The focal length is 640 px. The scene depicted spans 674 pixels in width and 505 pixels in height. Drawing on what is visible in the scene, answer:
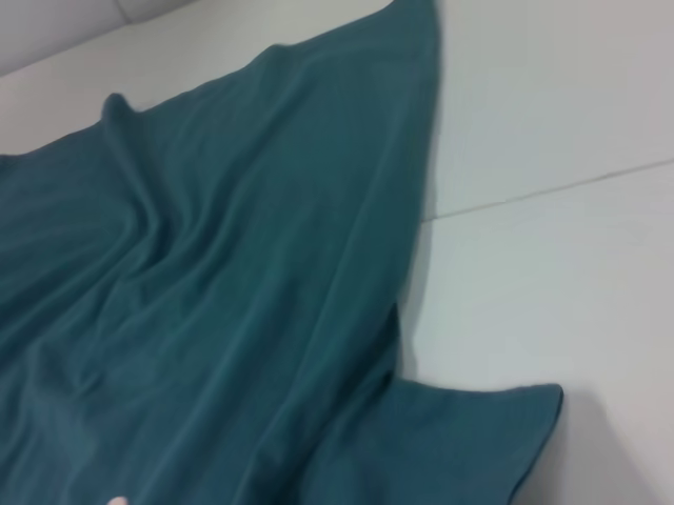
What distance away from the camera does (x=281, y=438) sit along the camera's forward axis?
0.995 feet

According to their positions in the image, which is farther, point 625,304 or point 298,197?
point 298,197

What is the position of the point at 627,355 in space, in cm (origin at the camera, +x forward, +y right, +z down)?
(26.8, 11.8, 4.2)

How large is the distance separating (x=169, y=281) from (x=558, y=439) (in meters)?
0.278

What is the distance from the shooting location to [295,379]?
0.328m

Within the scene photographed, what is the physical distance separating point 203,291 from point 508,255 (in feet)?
0.641

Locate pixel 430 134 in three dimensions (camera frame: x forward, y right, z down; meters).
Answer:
(0.440, 0.060, -0.083)

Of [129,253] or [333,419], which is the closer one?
[333,419]

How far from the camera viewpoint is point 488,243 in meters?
0.345

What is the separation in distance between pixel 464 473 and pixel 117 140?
0.466m

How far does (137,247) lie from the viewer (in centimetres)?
47.6

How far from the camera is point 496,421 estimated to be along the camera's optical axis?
268 mm

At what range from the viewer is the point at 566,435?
255 mm

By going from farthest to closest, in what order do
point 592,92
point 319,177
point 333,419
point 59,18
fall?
1. point 59,18
2. point 319,177
3. point 592,92
4. point 333,419

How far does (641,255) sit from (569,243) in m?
0.035

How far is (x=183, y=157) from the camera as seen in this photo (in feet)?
1.831

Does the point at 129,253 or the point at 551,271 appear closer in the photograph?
the point at 551,271

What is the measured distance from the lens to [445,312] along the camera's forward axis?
1.057 feet

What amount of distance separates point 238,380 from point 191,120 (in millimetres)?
335

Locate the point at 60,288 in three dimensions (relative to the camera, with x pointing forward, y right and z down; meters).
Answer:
(0.484, -0.213, 0.026)

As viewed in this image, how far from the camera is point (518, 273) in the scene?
0.322m

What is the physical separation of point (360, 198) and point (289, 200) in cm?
5.9

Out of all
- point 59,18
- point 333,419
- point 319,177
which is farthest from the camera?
point 59,18
